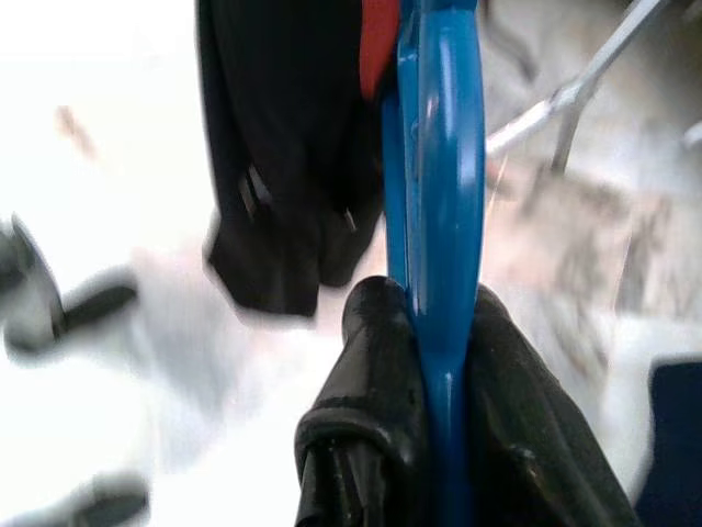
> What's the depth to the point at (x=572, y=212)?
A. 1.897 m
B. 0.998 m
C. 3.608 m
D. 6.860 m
B. 0.998 m
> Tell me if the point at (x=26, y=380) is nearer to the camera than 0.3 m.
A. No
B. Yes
A. No
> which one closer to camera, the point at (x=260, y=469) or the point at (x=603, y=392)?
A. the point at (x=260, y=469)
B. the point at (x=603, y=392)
A. the point at (x=260, y=469)
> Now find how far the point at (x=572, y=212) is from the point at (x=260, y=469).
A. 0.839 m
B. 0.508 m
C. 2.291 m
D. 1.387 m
A. 0.839 m
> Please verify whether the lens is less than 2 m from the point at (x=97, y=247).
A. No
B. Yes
B. Yes
